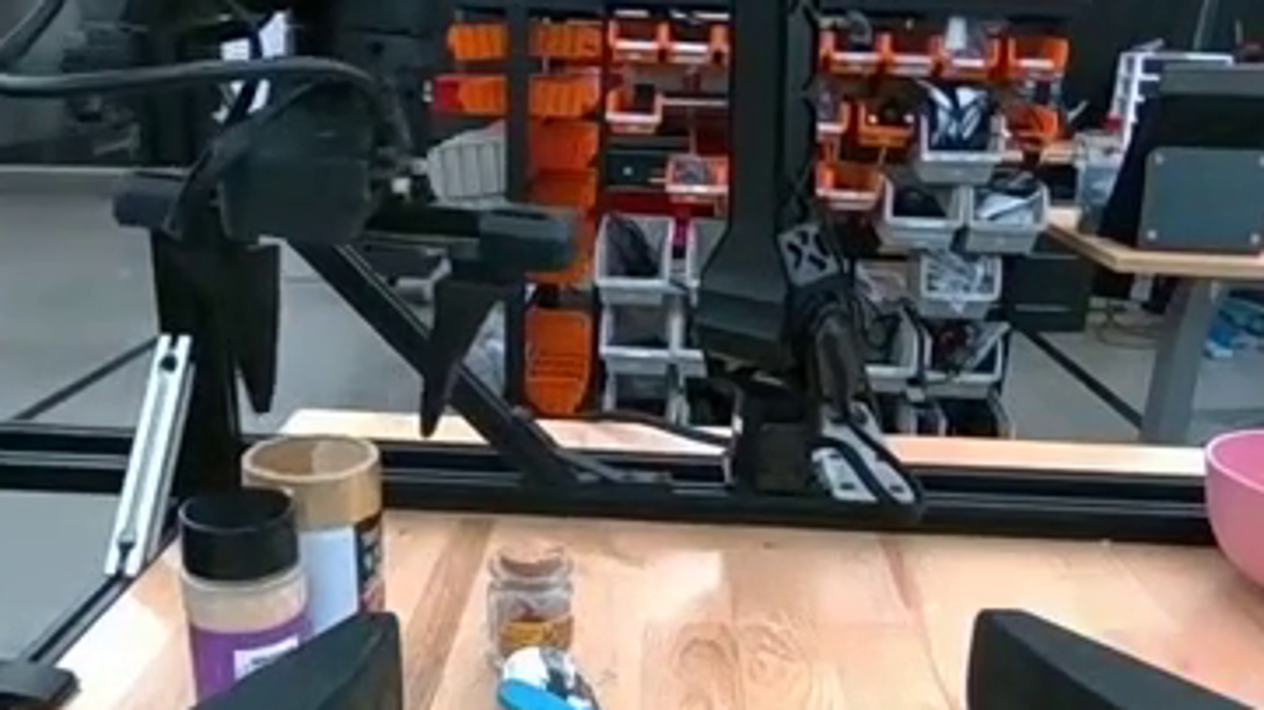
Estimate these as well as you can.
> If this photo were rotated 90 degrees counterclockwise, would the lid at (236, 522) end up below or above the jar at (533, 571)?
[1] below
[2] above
1
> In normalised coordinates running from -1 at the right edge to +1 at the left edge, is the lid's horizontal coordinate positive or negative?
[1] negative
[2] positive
2
